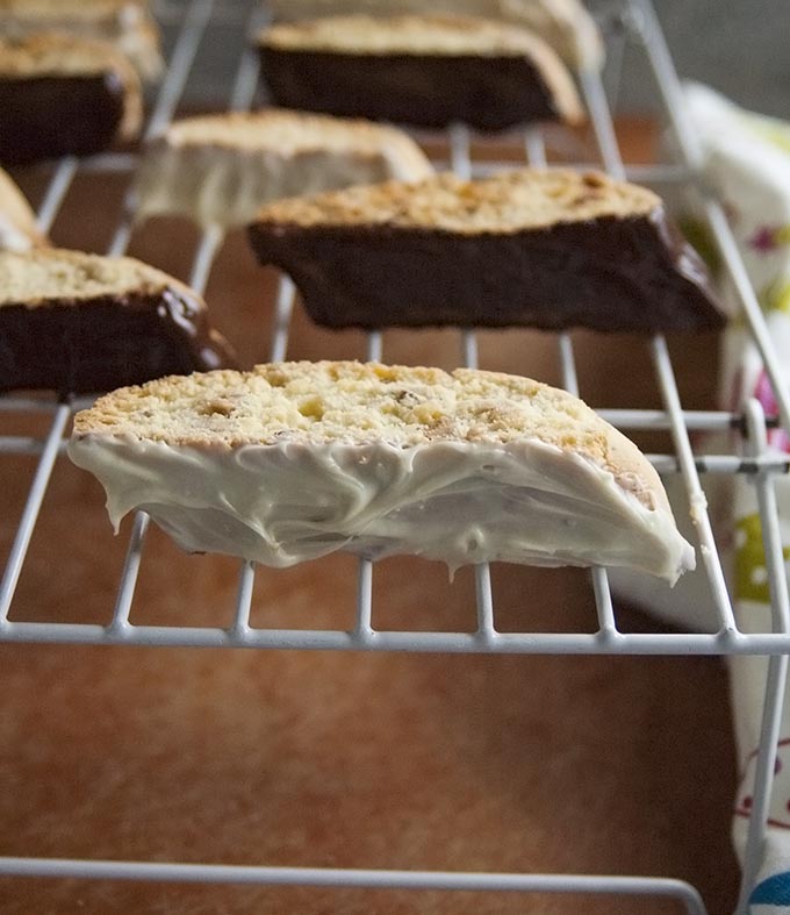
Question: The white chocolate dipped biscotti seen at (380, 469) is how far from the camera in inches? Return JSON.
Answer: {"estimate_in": 14.1}

